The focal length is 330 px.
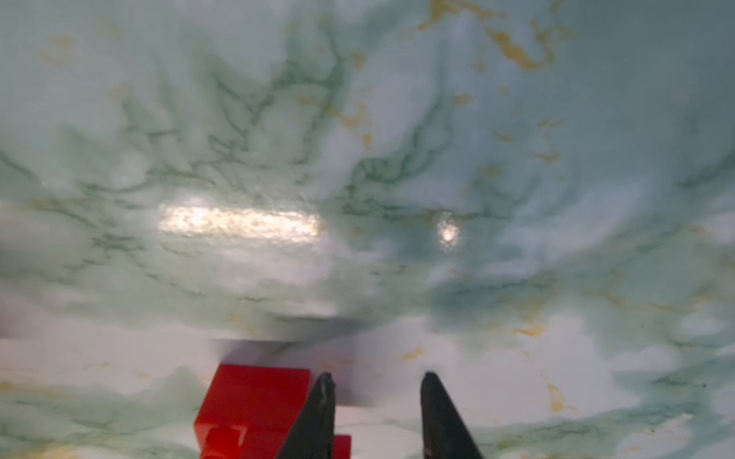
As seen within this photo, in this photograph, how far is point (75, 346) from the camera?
0.110 m

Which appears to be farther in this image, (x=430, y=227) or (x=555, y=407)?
(x=555, y=407)

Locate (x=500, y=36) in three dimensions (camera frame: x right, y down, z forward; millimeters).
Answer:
(26, -35, 63)

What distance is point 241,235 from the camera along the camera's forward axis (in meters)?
0.088

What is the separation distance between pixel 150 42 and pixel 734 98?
0.401 feet

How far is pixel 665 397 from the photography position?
0.125 meters

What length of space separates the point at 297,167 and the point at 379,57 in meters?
0.029

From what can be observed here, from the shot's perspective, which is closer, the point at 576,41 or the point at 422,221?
the point at 576,41

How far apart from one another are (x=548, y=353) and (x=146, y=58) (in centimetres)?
13.3

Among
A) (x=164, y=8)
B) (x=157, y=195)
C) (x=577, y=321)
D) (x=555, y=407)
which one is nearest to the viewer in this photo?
(x=164, y=8)

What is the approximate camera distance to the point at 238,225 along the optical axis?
0.281ft

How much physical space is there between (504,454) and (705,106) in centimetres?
13.5

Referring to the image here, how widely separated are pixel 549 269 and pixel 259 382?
0.094 meters

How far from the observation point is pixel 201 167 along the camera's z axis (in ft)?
0.254

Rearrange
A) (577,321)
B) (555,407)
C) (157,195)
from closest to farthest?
(157,195) → (577,321) → (555,407)

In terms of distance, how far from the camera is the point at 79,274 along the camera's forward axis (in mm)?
94

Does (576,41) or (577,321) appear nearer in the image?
(576,41)

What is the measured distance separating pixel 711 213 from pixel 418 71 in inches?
3.27

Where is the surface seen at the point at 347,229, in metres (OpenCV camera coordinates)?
(-0.005, 0.000, 0.087)

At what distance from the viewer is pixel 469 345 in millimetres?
110

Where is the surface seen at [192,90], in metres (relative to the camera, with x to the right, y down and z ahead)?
(-0.037, -0.028, 0.068)

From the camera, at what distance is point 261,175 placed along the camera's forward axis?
0.079m

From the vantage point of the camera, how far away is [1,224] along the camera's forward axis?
8.5cm
